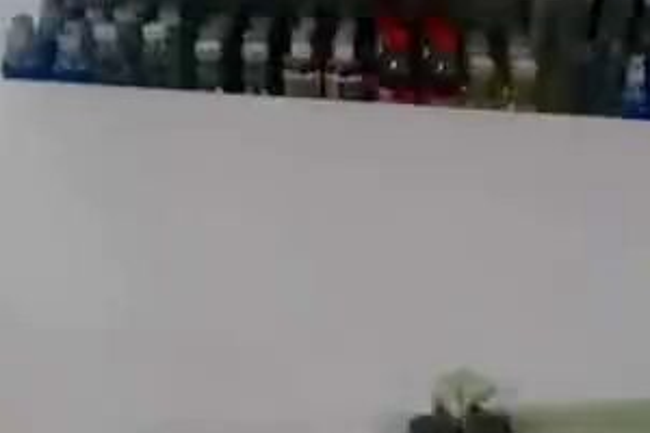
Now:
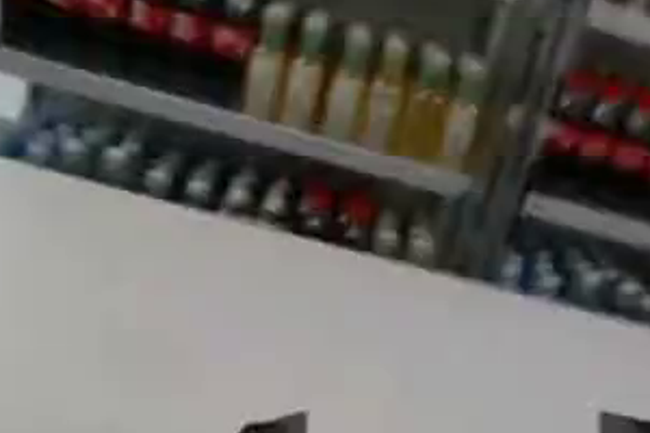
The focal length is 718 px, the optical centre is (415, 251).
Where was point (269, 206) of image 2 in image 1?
[340, 55]
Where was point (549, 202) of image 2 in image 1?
out of view
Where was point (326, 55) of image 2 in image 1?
out of view
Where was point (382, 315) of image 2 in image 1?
[553, 213]
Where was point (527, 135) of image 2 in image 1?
out of view
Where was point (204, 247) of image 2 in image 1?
[275, 158]
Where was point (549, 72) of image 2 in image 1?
out of view
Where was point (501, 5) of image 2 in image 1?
out of view
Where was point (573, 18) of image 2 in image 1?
out of view
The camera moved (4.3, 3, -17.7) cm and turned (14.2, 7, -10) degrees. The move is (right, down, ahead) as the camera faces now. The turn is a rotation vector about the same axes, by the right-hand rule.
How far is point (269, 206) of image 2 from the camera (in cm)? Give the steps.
Same point in image 1: (340, 55)
Lens distortion: small
Corrected for the turn = (340, 55) rotated by (-14.2, -7, 10) degrees = (274, 218)
Parallax in y = 218 - 206 = 12 px
Pixels from centre = 218 - 251 = -33 px
Depth = (focal length * move down - pixels from centre * move ahead) / parallax = (718 * 3 - (-33) * (-17.7)) / 12 = (2154 - 584.1) / 12 = 1569.9 / 12 = 130.8 cm
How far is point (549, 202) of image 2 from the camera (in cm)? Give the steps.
Same point in image 1: out of view, so can't triangulate
Depth by eye ≈ 133.8 cm
